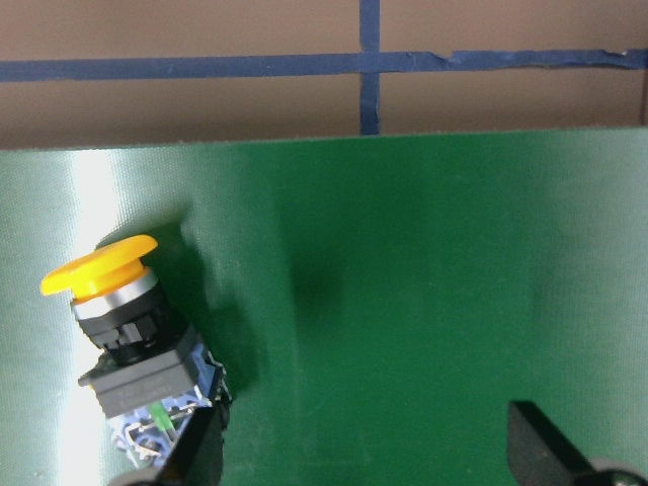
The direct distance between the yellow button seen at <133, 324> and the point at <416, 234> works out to 11 cm.
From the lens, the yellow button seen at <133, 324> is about 16 cm away.
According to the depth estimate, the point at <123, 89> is 24 cm from the camera.
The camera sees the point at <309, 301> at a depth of 19 cm.
